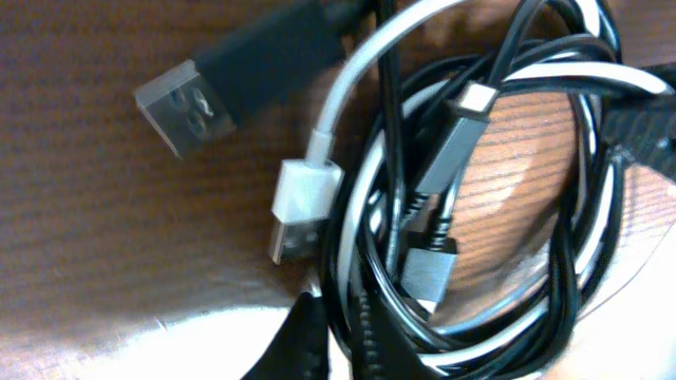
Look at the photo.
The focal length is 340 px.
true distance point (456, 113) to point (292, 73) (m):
0.036
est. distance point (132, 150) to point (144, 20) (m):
0.025
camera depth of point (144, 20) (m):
0.062
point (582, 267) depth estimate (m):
0.122
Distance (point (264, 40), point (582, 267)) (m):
0.129
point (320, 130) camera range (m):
0.073
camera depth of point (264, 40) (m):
0.066
